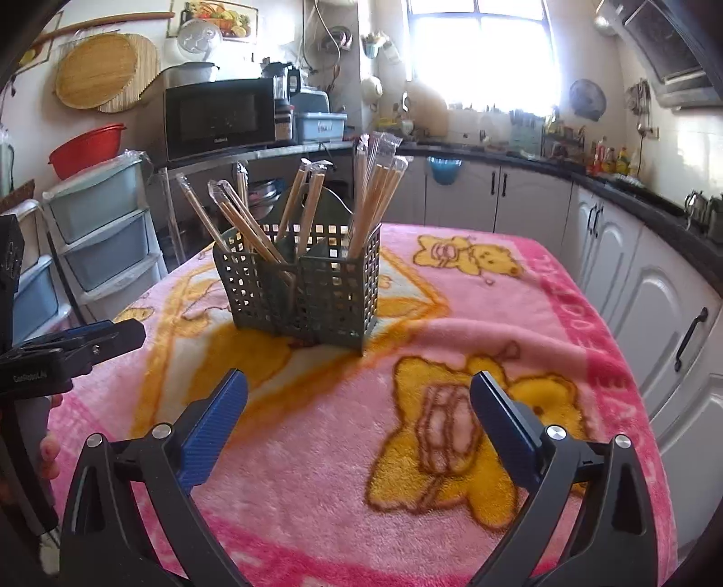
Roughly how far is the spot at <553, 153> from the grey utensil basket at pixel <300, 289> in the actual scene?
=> Somewhere around 74.5 in.
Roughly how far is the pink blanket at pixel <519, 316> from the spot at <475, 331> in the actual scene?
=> Somewhere around 3.6 in.
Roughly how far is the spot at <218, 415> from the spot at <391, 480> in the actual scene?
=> Somewhere around 5.8 in.
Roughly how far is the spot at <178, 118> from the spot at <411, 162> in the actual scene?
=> Somewhere around 47.4 in.
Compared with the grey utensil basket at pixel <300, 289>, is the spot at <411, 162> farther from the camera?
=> Yep.
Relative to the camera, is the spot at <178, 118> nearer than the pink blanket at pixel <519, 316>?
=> Nope.
